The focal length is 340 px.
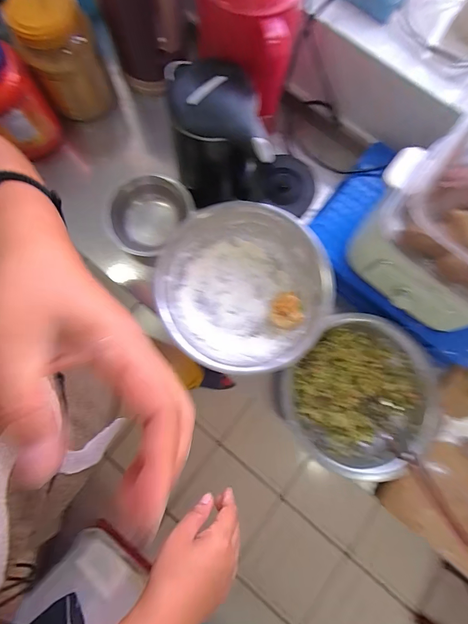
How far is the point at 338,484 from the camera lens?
1.38 m

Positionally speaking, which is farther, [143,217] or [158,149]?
[158,149]

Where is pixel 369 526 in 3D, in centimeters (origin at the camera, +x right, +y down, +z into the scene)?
(50.8, 79.6, 136.0)

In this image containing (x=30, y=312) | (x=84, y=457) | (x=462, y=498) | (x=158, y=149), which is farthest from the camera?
(x=158, y=149)

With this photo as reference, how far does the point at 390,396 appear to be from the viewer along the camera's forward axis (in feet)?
2.14

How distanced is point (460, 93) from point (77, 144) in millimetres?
790

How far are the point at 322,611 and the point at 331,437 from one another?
115.4 centimetres

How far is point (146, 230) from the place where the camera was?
691mm

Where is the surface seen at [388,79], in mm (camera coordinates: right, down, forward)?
(282, -427, 587)

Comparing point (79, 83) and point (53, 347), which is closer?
point (53, 347)

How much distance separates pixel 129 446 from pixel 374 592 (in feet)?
3.51

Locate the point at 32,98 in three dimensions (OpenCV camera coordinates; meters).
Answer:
(-0.377, -0.399, 0.589)

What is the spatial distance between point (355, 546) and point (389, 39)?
159.3 cm

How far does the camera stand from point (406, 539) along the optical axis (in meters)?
1.33

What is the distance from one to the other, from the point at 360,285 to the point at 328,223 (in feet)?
0.43

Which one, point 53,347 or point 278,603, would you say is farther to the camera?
point 278,603

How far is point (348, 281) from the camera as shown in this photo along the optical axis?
0.63 metres

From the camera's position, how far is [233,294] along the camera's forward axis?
2.225 ft

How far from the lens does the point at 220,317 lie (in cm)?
66.8

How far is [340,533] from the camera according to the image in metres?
1.38

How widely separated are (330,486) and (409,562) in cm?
36.8

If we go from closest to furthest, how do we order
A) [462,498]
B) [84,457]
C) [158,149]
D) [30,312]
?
[30,312] → [84,457] → [462,498] → [158,149]

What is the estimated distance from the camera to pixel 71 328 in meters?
0.15
